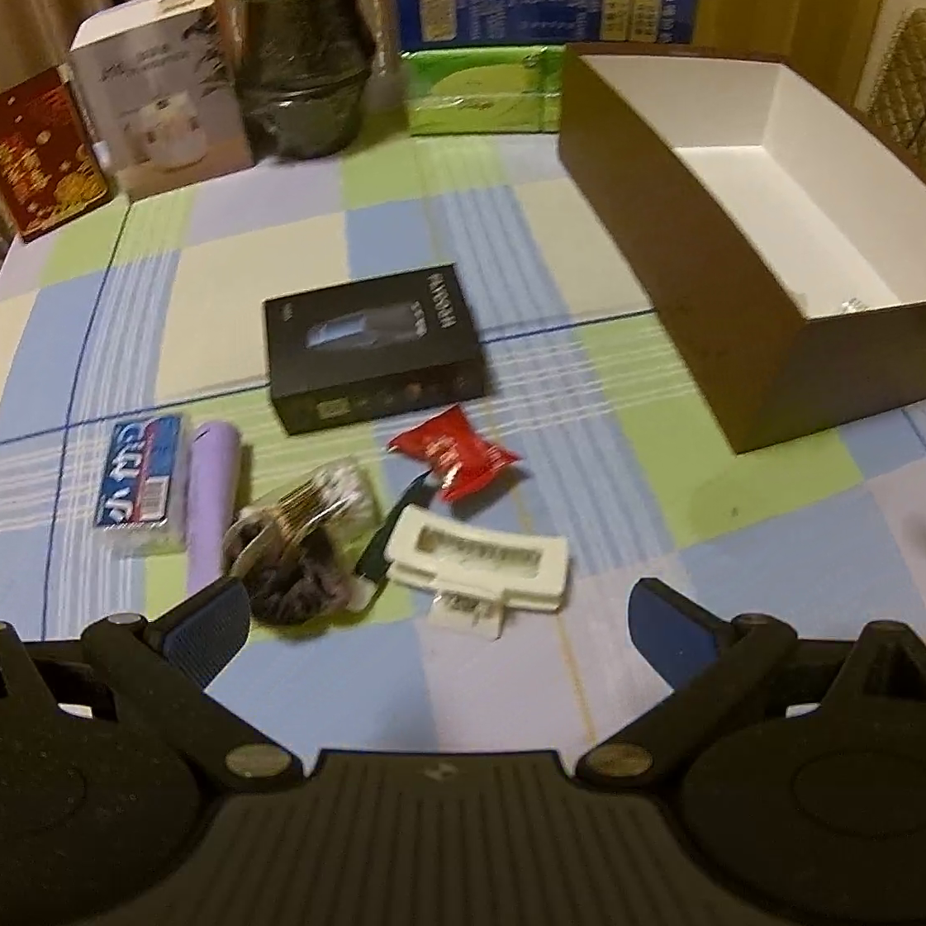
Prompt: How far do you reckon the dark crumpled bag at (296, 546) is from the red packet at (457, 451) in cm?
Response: 10

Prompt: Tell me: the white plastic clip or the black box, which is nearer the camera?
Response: white plastic clip

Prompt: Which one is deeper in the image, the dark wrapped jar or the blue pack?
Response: dark wrapped jar

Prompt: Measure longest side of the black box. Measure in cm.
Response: 12

